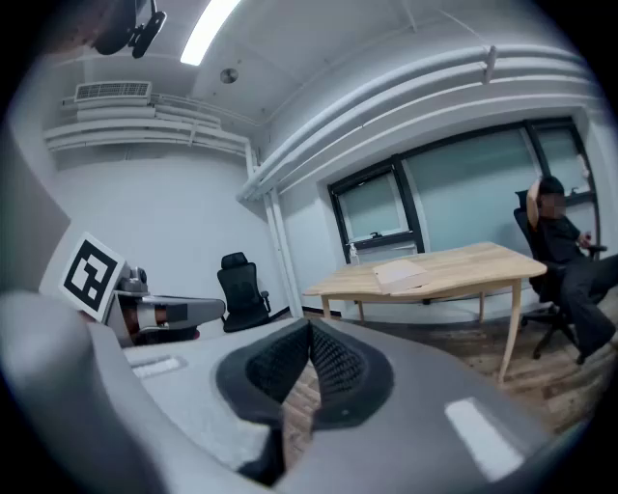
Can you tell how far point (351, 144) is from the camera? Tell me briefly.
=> I'd say 1.35 meters.
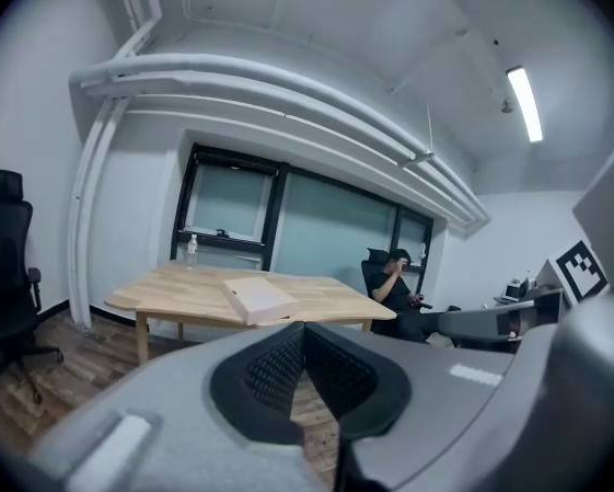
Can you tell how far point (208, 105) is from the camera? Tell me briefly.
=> I'd say 0.97 meters.
